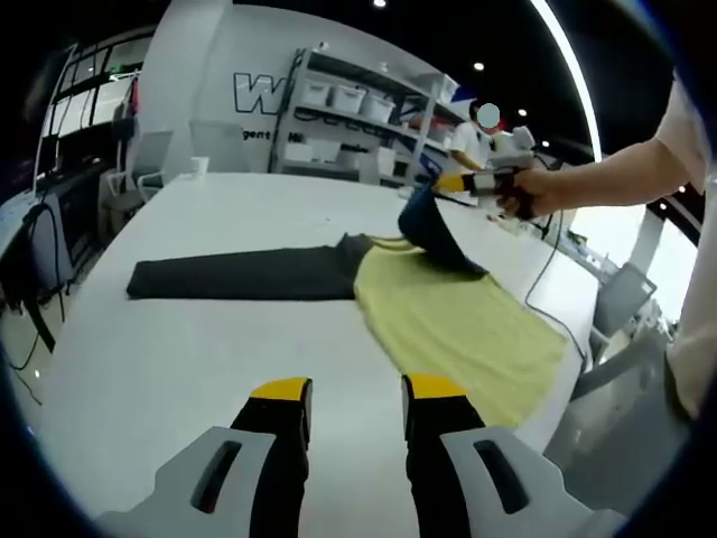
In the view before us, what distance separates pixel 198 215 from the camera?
0.41m

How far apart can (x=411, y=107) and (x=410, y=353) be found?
3.40 meters

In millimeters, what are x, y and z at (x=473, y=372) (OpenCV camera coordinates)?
(126, 119, 233)

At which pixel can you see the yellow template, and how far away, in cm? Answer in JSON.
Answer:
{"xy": [471, 326], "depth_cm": 31.1}

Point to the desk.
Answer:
[167,359]

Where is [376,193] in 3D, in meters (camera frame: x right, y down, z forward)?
(0.063, -0.341, 1.044)

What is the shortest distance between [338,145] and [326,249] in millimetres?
2290

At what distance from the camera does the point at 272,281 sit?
0.954ft

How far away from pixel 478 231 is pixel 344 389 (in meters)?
0.95

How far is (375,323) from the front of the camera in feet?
0.89

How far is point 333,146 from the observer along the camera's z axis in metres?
2.26

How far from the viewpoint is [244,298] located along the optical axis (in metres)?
0.25

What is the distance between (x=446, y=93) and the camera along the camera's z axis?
7.460ft

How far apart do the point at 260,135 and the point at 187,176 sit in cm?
180.7

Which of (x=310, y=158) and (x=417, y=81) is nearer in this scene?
(x=310, y=158)

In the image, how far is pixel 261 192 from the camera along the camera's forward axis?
2.144ft

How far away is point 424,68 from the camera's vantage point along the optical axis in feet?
7.93

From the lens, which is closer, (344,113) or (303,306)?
(303,306)

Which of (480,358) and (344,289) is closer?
(480,358)
